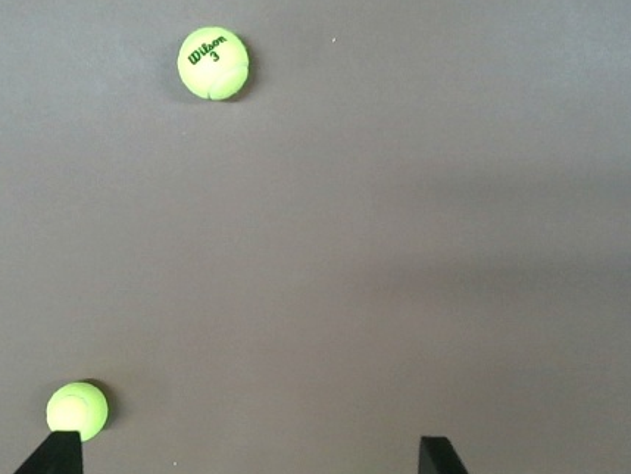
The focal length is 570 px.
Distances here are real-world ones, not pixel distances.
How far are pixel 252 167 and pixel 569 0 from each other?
36.4 cm

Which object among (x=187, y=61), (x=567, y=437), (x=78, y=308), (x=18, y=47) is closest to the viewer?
(x=187, y=61)

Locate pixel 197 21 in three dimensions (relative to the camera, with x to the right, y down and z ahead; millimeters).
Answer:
(-121, -222, 585)

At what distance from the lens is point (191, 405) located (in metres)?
0.68

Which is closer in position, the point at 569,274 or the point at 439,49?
the point at 439,49

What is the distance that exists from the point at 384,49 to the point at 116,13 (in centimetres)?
27.9

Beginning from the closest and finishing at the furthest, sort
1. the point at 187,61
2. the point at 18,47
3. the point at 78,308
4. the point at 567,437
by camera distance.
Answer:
the point at 187,61 < the point at 18,47 < the point at 78,308 < the point at 567,437

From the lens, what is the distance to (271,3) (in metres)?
0.58

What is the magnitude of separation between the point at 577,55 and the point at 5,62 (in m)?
0.60

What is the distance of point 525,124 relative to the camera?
615 millimetres

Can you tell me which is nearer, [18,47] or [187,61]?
[187,61]

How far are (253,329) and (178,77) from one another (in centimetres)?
29.1

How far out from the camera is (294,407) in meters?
0.68

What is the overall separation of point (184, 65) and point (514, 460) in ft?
1.95

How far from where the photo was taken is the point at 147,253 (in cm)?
63.7

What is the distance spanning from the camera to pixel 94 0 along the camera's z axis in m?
0.58

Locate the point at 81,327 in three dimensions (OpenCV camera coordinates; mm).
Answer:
(-276, 107, 655)

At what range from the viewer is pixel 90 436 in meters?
0.63

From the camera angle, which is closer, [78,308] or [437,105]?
[437,105]

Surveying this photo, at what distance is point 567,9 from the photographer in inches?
23.29

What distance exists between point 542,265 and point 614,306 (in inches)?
3.92

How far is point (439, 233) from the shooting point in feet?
2.10

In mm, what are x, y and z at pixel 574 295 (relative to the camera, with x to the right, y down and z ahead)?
(293, 66, 657)
